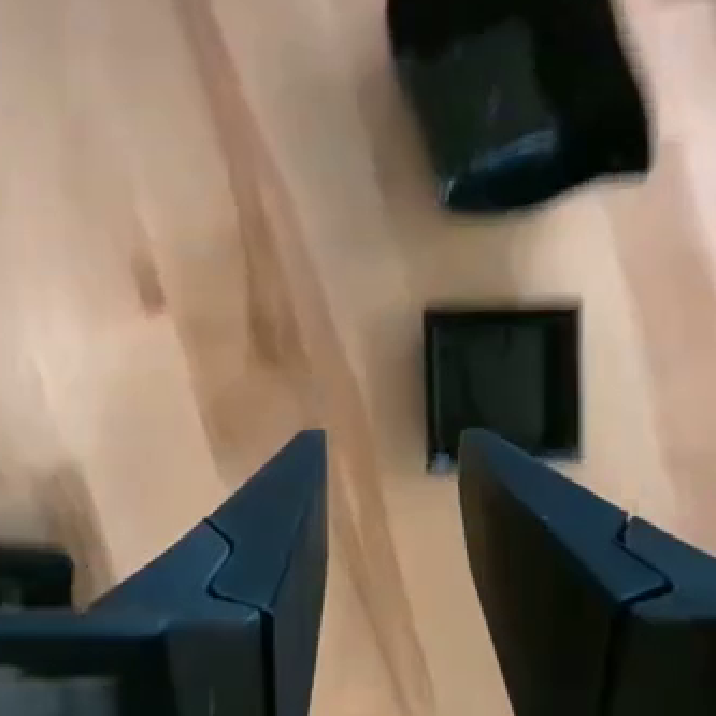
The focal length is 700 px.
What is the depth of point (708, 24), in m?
0.288
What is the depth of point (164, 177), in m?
0.249
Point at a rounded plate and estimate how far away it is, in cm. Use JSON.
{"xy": [521, 84], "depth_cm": 26.9}
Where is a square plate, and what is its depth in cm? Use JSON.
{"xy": [504, 381], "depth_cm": 26.4}
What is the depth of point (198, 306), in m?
0.252
